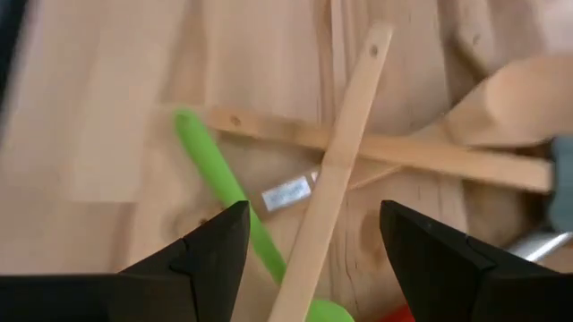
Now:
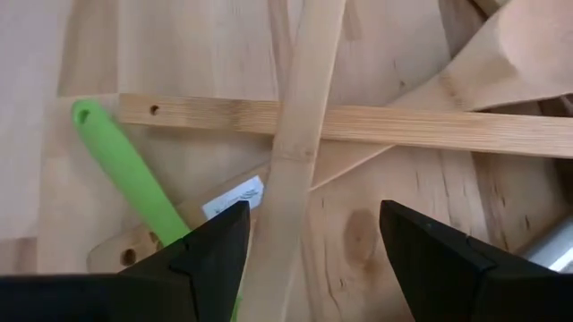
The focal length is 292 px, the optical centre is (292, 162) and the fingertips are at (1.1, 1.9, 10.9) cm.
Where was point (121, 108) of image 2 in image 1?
[210, 117]
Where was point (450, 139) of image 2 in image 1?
[447, 165]
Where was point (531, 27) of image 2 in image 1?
[510, 92]
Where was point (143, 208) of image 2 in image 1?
[219, 191]
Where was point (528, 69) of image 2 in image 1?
[506, 122]
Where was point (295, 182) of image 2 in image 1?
[337, 183]
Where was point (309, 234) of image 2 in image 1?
[335, 225]
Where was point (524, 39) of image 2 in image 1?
[504, 101]
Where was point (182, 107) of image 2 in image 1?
[256, 122]
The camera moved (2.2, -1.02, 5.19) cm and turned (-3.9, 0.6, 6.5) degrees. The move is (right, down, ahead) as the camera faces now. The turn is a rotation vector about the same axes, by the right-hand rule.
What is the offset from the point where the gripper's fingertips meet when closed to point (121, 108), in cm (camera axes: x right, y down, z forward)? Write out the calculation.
Same point in image 1: (210, 117)
Lens distortion: small
Without the rotation = (210, 117) rotated by (3.9, -0.6, -6.5) degrees = (200, 106)
Parallax in x = 200 - 121 = 79 px
Pixels from centre = 200 - 292 = -92 px
Depth = (focal length * move right - pixels from centre * move ahead) / parallax = (292 * 2.2 - (-92) * 5.19) / 79 = (642.4 - (-477.48)) / 79 = 1119.88 / 79 = 14.2 cm
Right of the camera ~ -8.5 cm
Down from the camera ~ -2.6 cm
From the fingertips = (right, down, depth) - fingertips = (-8.5, -2.6, 14.2) - (1.1, 1.9, 10.9) = (-9.6, -4.5, 3.3) cm
Between the fingers? no
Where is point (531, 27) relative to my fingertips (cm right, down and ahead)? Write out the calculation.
Same point in image 1: (510, 92)
Lens distortion: small
Without the rotation = (510, 92) rotated by (3.9, -0.6, -6.5) degrees = (499, 47)
Parallax in x = 499 - 531 = -32 px
Pixels from centre = 499 - 292 = 207 px
Depth = (focal length * move right - pixels from centre * move ahead) / parallax = (292 * 2.2 - 207 * 5.19) / (-32) = (642.4 - 1074.33) / (-32) = -431.93 / (-32) = 13.5 cm
Right of the camera ~ 11.2 cm
Down from the camera ~ -6.3 cm
From the fingertips = (right, down, depth) - fingertips = (11.2, -6.3, 13.5) - (1.1, 1.9, 10.9) = (10.1, -8.2, 2.6) cm
Between the fingers? no
